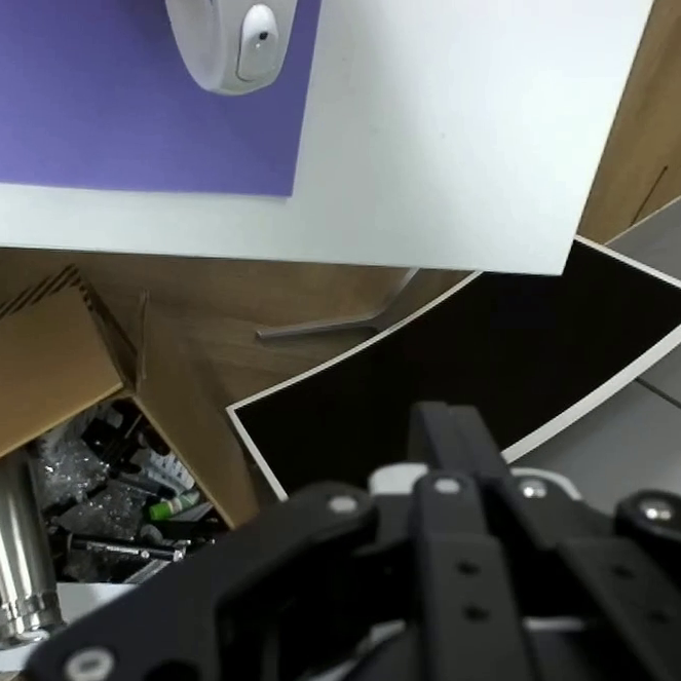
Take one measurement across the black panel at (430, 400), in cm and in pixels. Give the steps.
True size ~ 71.4 cm
Opposite edges: (272, 488), (662, 274)
Size in pixels = sqrt((662 - 272)**2 + (488 - 274)**2) = 445 px
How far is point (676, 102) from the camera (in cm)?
157.2
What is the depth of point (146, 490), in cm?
111.9
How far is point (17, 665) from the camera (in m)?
0.972
